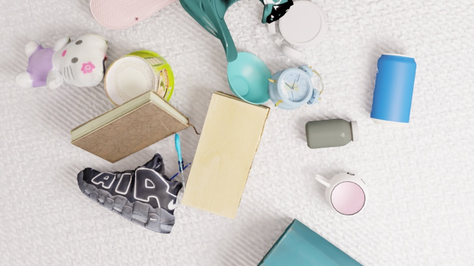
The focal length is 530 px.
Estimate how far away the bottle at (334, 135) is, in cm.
111.6
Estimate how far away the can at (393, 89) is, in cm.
109.0
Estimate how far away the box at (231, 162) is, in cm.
113.1
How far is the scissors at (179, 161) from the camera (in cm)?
112.6
